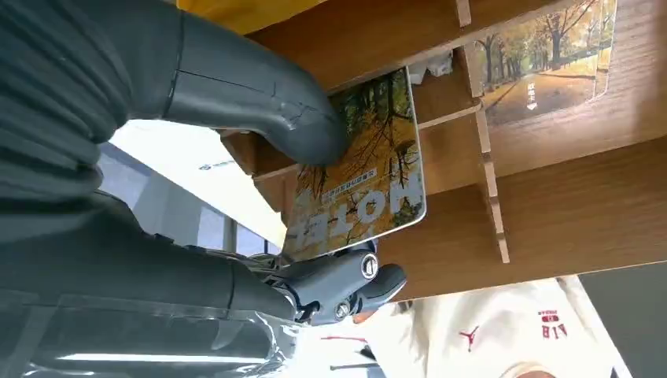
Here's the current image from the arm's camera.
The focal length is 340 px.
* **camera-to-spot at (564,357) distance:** 68.6 centimeters
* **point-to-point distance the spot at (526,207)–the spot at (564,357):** 67.1 centimeters
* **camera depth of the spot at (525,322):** 71.3 centimeters
